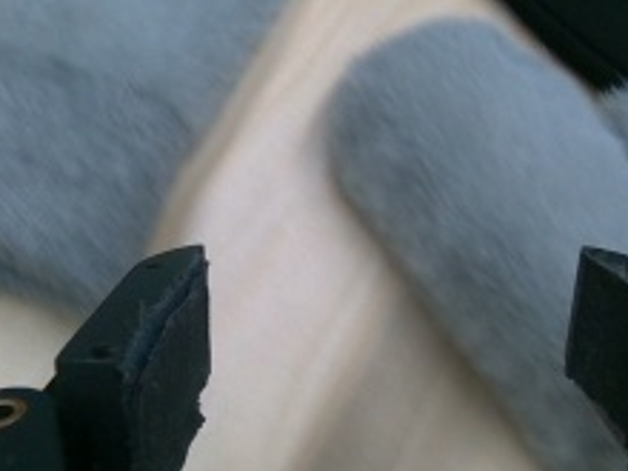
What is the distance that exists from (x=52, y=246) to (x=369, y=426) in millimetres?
89

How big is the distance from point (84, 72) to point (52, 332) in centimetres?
7.1

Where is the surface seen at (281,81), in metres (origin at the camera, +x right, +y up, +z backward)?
(-0.011, 0.053, -0.217)

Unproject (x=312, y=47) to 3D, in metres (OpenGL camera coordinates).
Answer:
(0.000, 0.068, -0.226)

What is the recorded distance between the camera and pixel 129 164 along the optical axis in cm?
16.4

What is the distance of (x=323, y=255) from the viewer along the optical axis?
0.18 metres

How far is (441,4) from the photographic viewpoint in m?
0.24

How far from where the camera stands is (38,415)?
0.07 m

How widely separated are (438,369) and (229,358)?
5.6 centimetres

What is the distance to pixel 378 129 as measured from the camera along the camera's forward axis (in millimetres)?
182

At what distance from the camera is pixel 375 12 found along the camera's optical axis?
235 mm

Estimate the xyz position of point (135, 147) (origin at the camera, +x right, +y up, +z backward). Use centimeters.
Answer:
(-4.7, 2.3, -16.7)

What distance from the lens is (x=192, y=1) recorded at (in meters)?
0.20

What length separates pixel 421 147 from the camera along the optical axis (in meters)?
0.17

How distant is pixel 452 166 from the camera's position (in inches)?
6.63

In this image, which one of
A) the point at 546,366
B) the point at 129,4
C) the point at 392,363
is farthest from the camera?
the point at 129,4

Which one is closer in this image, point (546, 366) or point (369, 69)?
point (546, 366)

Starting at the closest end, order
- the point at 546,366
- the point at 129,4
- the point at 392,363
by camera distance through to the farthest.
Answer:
the point at 546,366 < the point at 392,363 < the point at 129,4

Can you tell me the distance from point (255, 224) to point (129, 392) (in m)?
0.12

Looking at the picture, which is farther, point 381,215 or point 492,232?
point 381,215

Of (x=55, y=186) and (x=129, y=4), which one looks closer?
(x=55, y=186)

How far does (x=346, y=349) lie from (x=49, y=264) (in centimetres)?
7.8

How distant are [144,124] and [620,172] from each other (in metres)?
0.13
